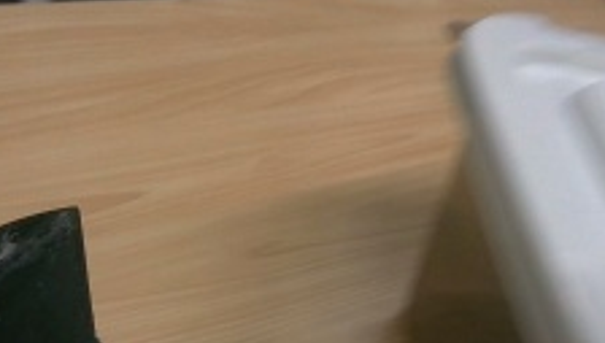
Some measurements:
What is the distance between the camera and pixel (487, 133)? Reply in plain English.
Answer:
Looks like 16.4 cm.
Tell me the distance between the camera and pixel (214, 287). Reply in plain English.
Answer:
Looks like 26.4 cm.
Please tell me the depth of pixel (68, 317) as seen from the camera. Reply in plain English.
Answer:
Roughly 8.2 cm from the viewpoint.
Work out how far pixel (117, 71) is from the camera's viewpoint. Reply in plain English.
Answer:
Somewhere near 37.4 cm.
Tell me the distance between the camera and pixel (114, 68). Reply in plain English.
Answer:
Close to 37.6 cm.
